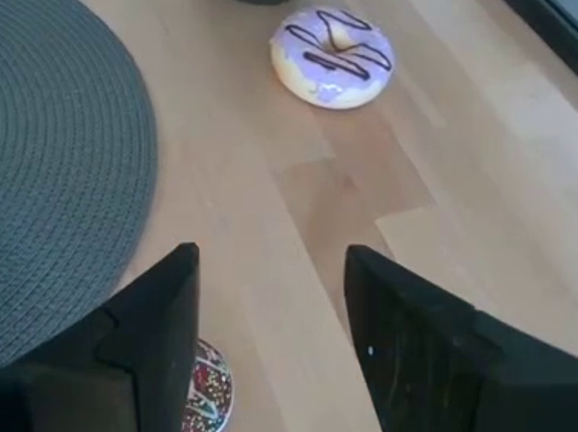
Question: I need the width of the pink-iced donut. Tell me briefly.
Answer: In reality, the pink-iced donut is 81 mm wide.

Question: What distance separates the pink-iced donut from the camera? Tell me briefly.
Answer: The pink-iced donut appears at a camera distance of 322 mm.

